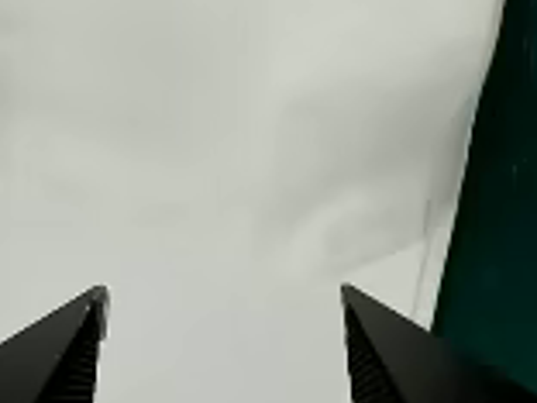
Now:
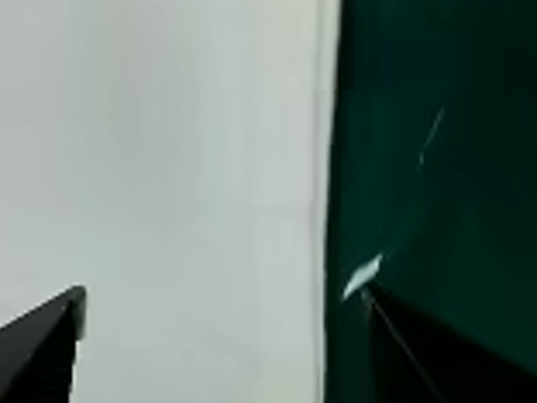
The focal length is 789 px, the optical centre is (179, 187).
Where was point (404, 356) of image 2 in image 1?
on the gripper
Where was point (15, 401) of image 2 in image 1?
on the gripper
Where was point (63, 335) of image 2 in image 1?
on the gripper
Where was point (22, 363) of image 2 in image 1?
on the gripper
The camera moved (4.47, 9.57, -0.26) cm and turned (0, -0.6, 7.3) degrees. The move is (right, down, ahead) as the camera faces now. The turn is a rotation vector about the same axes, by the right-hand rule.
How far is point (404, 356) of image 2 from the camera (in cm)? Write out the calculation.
Match in image 1: it moves with the camera, so can't triangulate
Estimated depth ≈ 13.7 cm
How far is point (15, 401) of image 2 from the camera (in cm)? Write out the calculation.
Match in image 1: it moves with the camera, so can't triangulate
Estimated depth ≈ 12.9 cm
